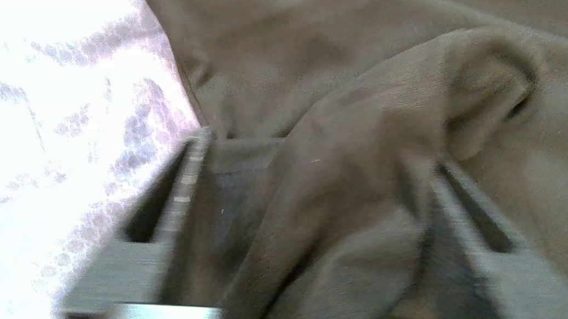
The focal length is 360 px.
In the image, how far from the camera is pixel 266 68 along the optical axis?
129mm

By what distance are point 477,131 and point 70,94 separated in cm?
17.6

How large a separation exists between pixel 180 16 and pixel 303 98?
2.25 inches

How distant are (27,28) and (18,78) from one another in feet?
0.090

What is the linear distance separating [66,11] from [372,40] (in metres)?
0.156

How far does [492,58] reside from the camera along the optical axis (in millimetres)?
108

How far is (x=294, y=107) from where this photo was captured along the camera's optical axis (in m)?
0.123

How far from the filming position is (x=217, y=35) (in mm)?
130

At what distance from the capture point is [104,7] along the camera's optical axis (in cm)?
17.4

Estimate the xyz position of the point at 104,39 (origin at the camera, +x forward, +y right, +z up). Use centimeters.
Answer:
(17.1, -8.9, 6.0)

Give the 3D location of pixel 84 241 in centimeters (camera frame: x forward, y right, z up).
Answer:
(15.2, -8.7, -3.6)

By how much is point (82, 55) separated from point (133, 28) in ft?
0.095

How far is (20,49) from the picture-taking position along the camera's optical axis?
17.6cm

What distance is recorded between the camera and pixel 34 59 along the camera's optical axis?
17.5 cm

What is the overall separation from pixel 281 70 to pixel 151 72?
72mm

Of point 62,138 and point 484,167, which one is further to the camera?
point 62,138

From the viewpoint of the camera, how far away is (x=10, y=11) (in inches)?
7.12

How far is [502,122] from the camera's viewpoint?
0.386 ft

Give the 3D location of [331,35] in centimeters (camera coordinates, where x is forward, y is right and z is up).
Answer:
(12.6, 1.7, 4.5)

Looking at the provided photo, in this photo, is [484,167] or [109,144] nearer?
[484,167]
